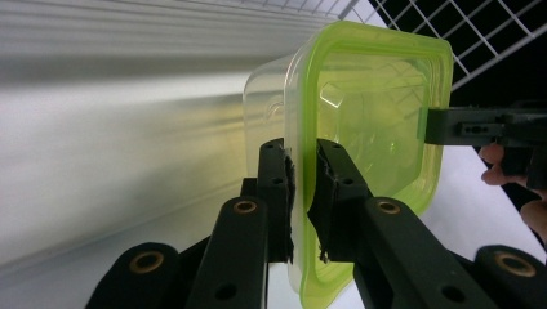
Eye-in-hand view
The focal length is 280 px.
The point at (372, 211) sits 7.0 cm from the camera.
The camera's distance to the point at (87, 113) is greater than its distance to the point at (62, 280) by 2.3 cm.
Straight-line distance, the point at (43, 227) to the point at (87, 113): 5.7 cm.
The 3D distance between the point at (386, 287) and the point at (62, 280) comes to 12.7 cm.
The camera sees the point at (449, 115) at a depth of 18.2 cm.
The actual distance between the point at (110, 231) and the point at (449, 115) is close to 20.6 cm.
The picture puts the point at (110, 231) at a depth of 12.6 cm.
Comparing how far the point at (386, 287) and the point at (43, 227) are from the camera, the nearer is the point at (386, 287).
